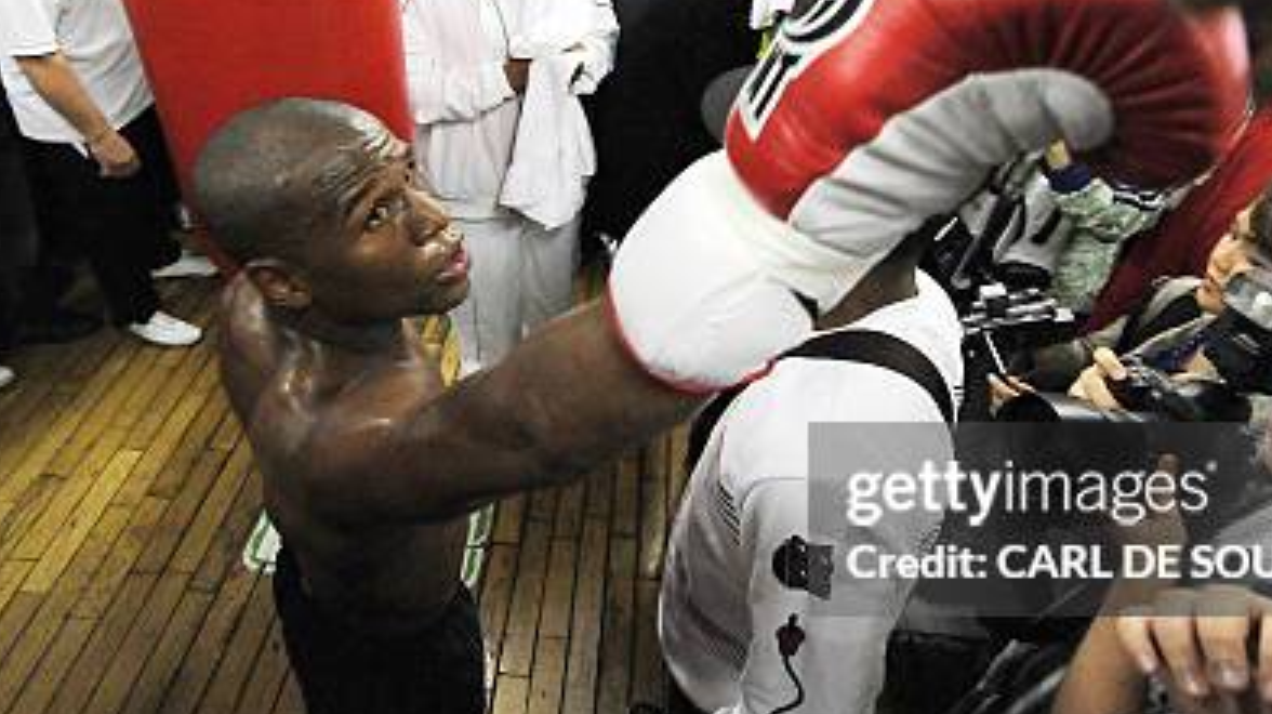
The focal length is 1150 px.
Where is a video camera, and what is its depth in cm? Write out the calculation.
Location: (994, 293)
Opposite edges: (958, 215), (1010, 371)
Span in the image = sqrt((1010 - 958)^2 + (371 - 215)^2) = 164 px
True span ≈ 18.0 cm
Distance from the camera = focal length * true span / span in the image = 1150 * 18.0 / 164 = 126.2 cm
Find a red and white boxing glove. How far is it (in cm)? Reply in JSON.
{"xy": [929, 95], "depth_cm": 53.5}
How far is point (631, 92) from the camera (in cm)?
180.0
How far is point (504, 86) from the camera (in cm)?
156.2
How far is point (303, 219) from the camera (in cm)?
85.3
